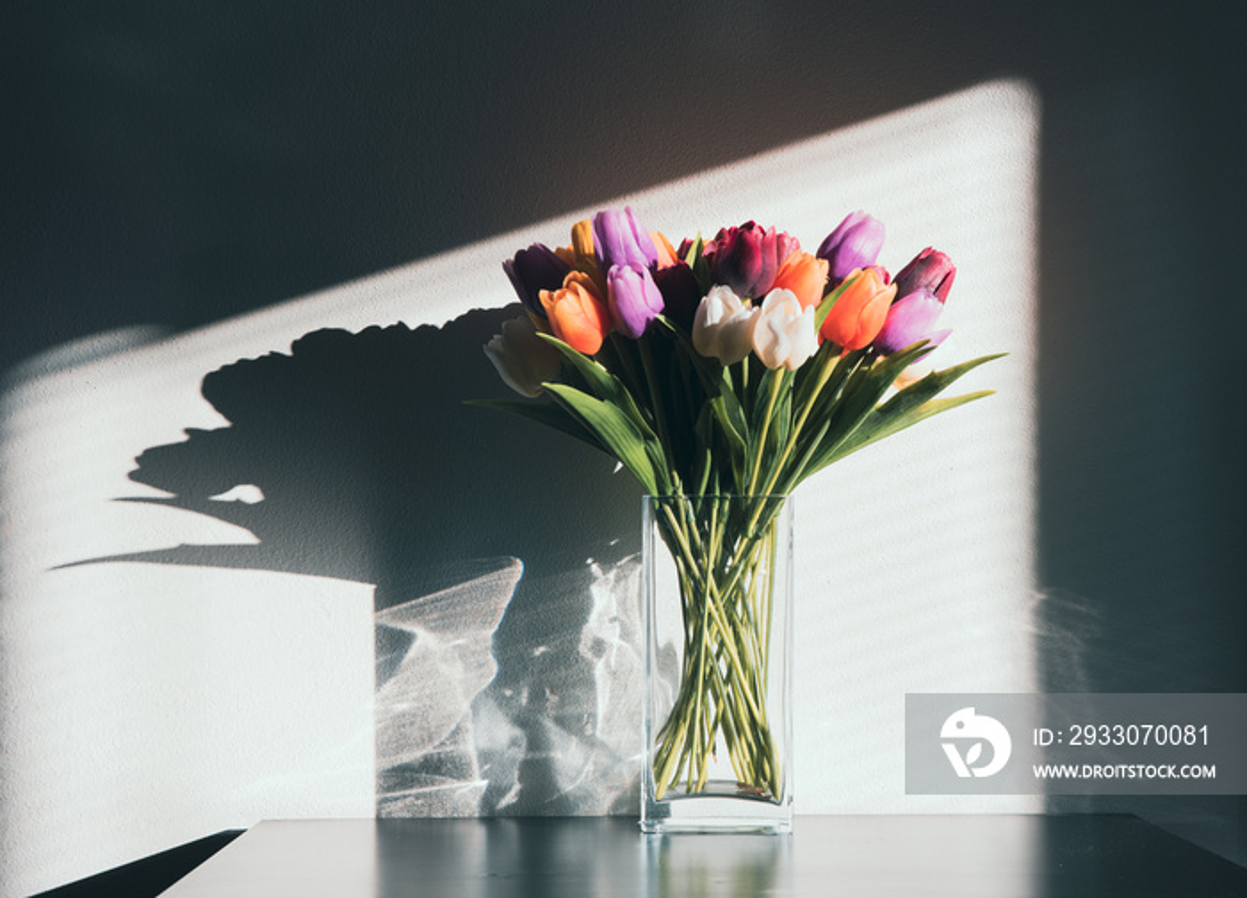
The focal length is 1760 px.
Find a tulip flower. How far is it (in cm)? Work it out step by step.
Position in the image: (749, 257)
Opposite edges: (711, 269), (798, 243)
Size in pixels = √((798 − 711)² + (269 − 243)²) = 91 px
Actual size ≈ 6.1 cm
Depth = focal length × actual size / size in pixels = 1760 × 6.1 / 91 = 118.0 cm
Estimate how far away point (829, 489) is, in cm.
136.7
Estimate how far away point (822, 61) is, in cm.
139.3
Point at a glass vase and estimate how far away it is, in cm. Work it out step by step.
Position in the image: (717, 663)
Opposite edges: (717, 831), (720, 496)
Size in pixels = √((720 − 717)² + (831 − 496)²) = 335 px
Actual size ≈ 23.3 cm
Depth = focal length × actual size / size in pixels = 1760 × 23.3 / 335 = 122.4 cm
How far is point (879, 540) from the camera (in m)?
1.37
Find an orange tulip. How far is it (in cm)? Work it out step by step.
Position in the image: (578, 312)
Opposite edges: (563, 278), (594, 353)
Size in pixels = √((594 − 563)² + (353 − 278)²) = 81 px
Actual size ≈ 5.4 cm
Depth = focal length × actual size / size in pixels = 1760 × 5.4 / 81 = 117.3 cm
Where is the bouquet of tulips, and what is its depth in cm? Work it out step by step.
Position in the image: (725, 412)
Opposite edges: (693, 791), (725, 230)
Size in pixels = √((725 − 693)² + (791 − 230)²) = 562 px
Actual size ≈ 38.9 cm
Depth = focal length × actual size / size in pixels = 1760 × 38.9 / 562 = 121.8 cm
